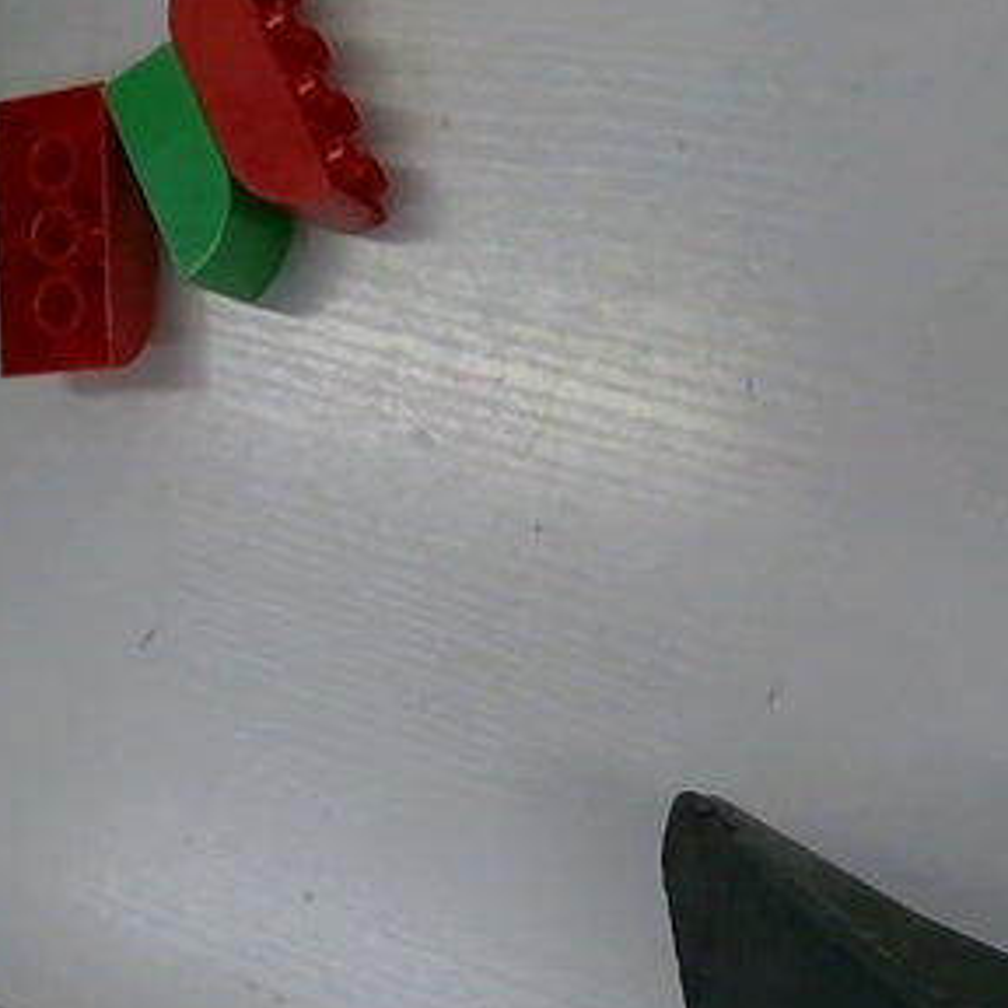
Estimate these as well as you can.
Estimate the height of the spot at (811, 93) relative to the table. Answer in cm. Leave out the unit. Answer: 0.0
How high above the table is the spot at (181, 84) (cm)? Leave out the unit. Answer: 3.1
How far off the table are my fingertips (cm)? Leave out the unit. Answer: 15.8
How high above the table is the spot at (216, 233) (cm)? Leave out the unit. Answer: 3.0
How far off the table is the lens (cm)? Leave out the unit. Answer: 29.0
